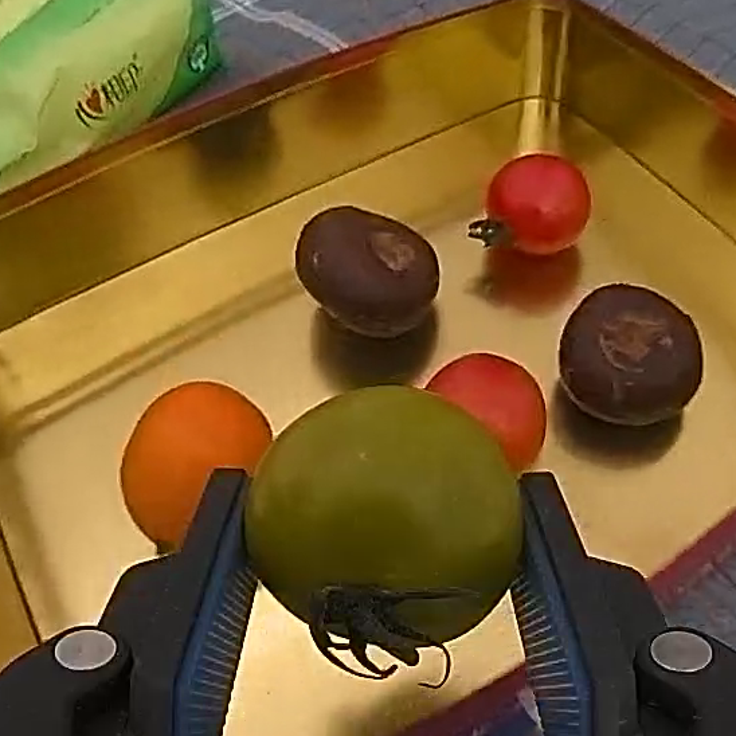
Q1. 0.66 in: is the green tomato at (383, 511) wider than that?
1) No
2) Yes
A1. 2) Yes

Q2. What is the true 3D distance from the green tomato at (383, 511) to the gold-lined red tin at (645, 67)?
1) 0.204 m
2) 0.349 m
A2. 1) 0.204 m

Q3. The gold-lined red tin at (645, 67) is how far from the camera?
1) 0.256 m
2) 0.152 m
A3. 1) 0.256 m

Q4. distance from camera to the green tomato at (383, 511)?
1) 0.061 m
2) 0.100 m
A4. 2) 0.100 m

